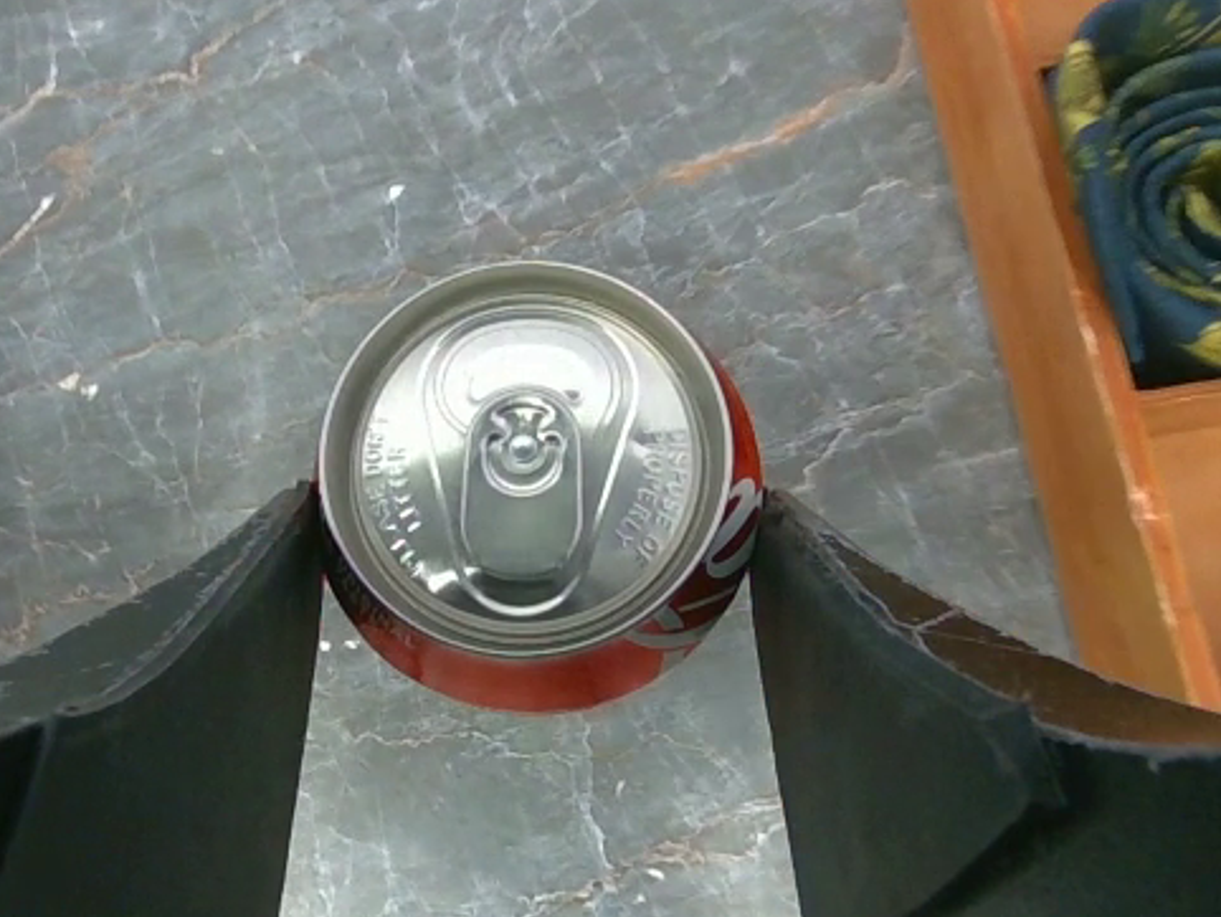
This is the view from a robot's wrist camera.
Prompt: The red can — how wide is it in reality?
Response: 5.8 cm

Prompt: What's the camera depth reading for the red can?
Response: 12.5 cm

